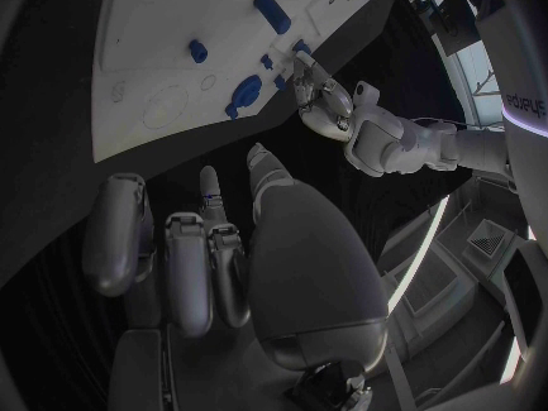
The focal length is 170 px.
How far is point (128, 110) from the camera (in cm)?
13.9
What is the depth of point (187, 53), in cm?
12.5
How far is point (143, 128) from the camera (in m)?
0.179
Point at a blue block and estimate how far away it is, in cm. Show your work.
Pixel: (248, 90)
Opposite edges: (227, 112), (260, 79)
Size in pixels = √((260 − 227)² + (112 − 79)²) = 47 px
Real size ≈ 7.7 cm
Distance = focal length × real size / size in pixels = 170 × 7.7 / 47 = 27.9 cm
